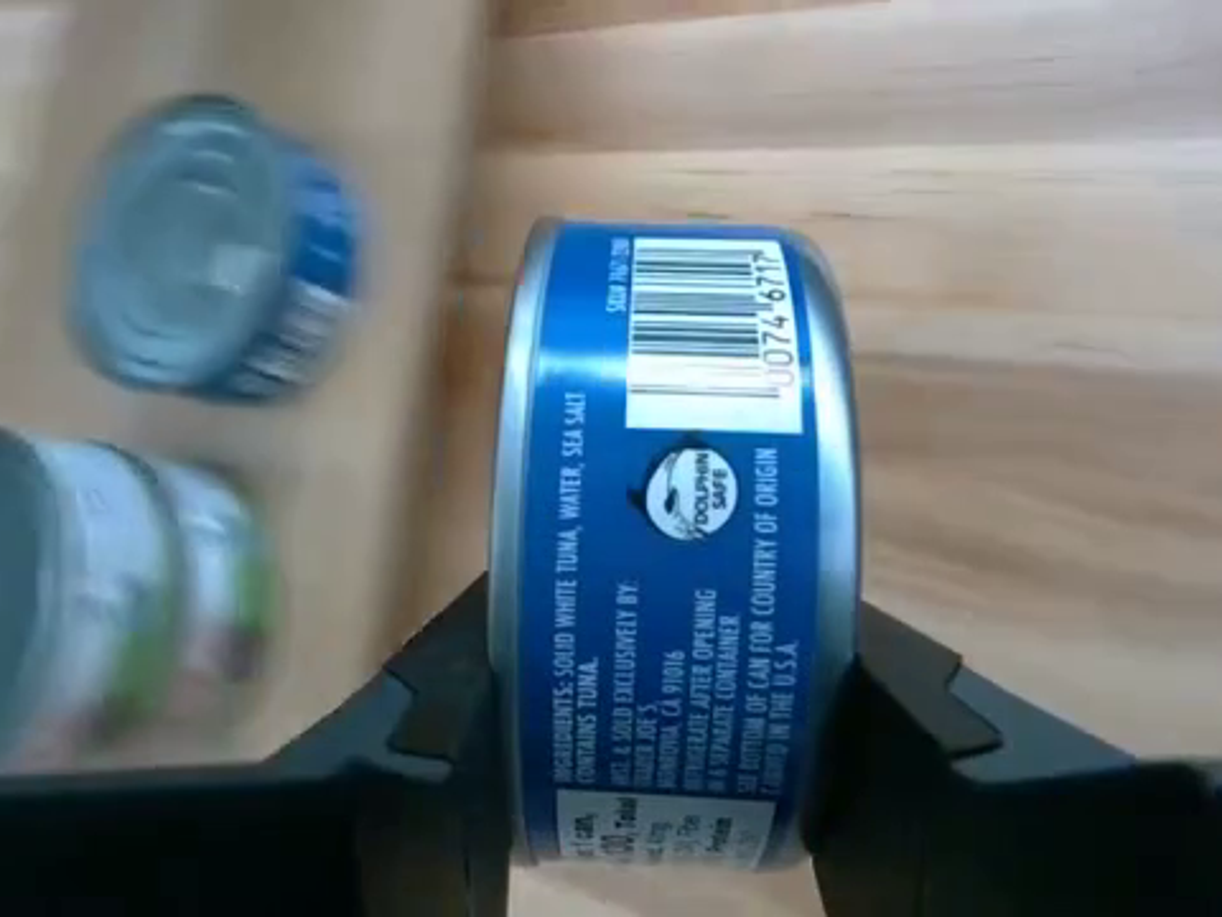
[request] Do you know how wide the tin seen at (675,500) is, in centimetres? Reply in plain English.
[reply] 3.3 cm or so.
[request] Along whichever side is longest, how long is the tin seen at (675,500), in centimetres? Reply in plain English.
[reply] It's 6.8 cm long.
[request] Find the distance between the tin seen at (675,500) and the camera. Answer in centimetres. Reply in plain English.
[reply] Roughly 7.4 cm.
